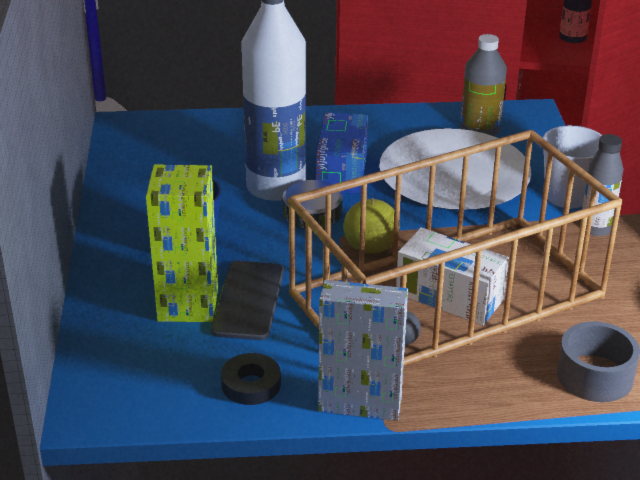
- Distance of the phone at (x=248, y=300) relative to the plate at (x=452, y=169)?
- approx. 0.44 m
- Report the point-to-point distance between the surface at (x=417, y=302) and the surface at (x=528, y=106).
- approx. 0.56 m
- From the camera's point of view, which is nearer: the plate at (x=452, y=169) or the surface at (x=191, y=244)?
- the surface at (x=191, y=244)
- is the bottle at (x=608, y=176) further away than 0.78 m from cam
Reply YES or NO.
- YES
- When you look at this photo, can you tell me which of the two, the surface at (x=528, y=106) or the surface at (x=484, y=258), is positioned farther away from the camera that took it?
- the surface at (x=528, y=106)
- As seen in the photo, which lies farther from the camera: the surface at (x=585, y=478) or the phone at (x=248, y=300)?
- the surface at (x=585, y=478)
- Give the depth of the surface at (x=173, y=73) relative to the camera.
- approx. 4.08 m
